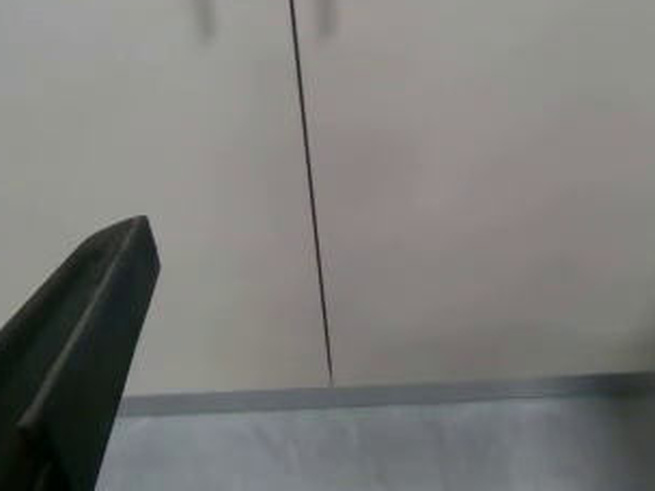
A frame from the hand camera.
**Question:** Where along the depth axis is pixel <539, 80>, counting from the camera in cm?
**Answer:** I'd estimate 52.3 cm.

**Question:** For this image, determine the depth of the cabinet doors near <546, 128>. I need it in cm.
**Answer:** Around 55.3 cm.

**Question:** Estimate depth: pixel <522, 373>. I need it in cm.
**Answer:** The depth is 78.5 cm.

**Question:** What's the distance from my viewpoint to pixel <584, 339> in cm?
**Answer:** 74.6 cm or so.

